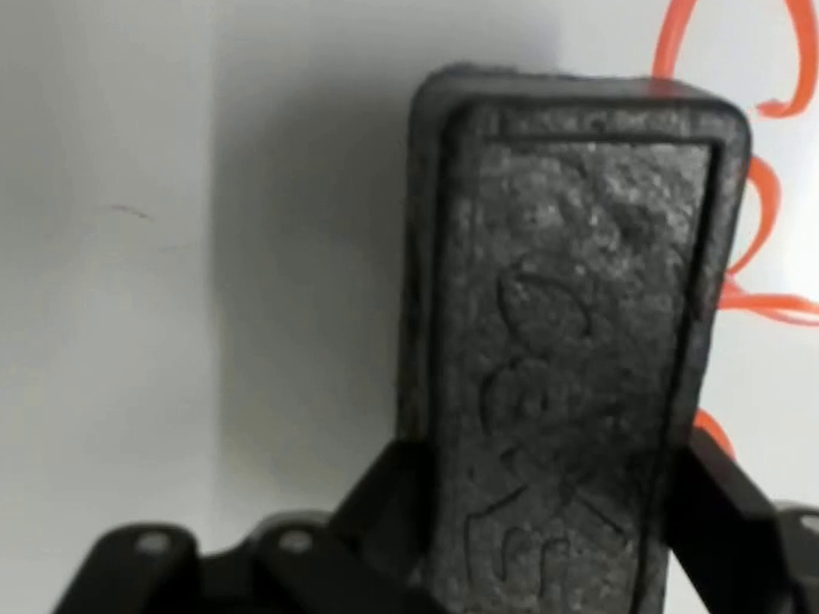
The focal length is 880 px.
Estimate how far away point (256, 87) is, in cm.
18.5
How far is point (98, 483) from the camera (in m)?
0.227
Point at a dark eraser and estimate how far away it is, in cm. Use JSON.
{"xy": [577, 172], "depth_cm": 13.4}
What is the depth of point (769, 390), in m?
0.215
